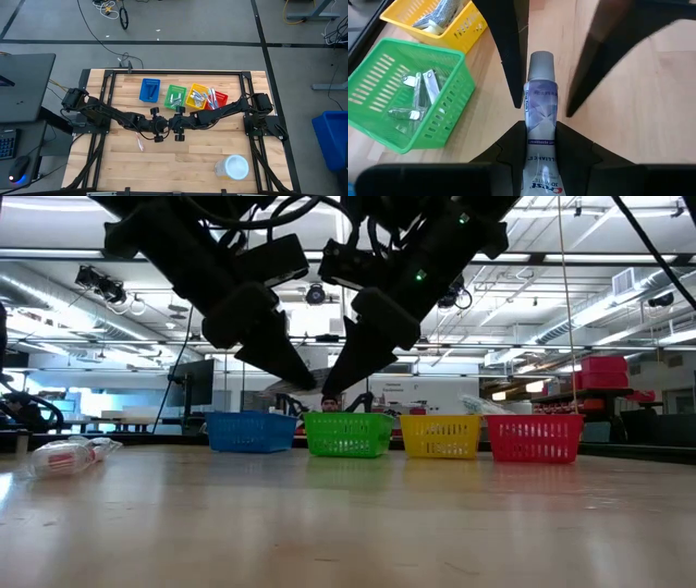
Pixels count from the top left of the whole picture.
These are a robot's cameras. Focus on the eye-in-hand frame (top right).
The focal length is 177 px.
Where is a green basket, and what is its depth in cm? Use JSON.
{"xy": [408, 93], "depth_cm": 25.6}
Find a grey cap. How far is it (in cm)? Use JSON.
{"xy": [541, 66], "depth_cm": 10.3}
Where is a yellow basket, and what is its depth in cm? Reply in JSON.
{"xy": [456, 27], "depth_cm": 22.2}
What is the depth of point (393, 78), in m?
0.26
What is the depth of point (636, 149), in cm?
15.8
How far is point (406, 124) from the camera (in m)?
0.22
